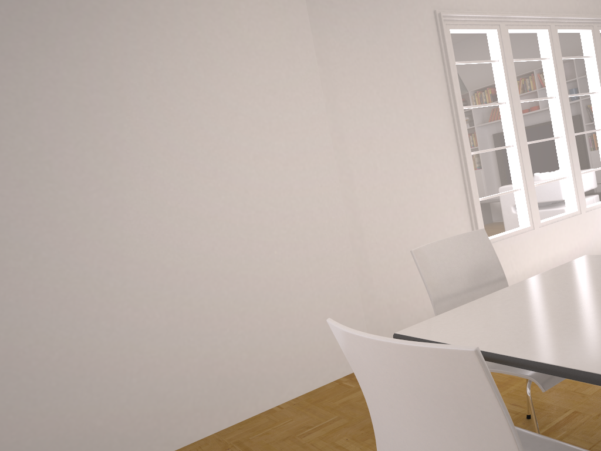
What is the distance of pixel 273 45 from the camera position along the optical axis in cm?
331

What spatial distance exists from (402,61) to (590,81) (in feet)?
9.07

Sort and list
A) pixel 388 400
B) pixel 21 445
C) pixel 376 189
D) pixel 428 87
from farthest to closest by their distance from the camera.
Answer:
pixel 428 87 > pixel 376 189 > pixel 21 445 > pixel 388 400

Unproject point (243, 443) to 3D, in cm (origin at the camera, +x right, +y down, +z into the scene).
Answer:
(-30, 122, 277)

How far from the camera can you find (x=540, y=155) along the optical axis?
508 centimetres

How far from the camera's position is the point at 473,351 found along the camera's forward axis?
0.93m

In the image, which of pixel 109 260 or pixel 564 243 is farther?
pixel 564 243

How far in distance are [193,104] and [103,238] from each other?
3.00ft

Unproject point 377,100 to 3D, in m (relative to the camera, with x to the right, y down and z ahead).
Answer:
(0.59, -0.87, 3.97)

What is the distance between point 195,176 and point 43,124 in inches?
32.3

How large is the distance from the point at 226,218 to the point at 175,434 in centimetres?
122

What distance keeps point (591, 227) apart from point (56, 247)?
16.6ft

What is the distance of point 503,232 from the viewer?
4722 millimetres

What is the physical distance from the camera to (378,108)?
13.0 ft

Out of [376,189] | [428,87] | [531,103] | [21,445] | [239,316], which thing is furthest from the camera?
[531,103]

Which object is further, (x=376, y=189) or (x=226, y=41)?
(x=376, y=189)

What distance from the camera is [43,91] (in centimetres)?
260

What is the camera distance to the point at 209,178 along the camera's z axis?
303 centimetres

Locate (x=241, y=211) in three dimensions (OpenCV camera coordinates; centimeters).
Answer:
(-35, -2, 312)

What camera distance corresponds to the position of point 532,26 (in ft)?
16.6

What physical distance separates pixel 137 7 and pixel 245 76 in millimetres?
711

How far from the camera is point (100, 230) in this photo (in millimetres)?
2700
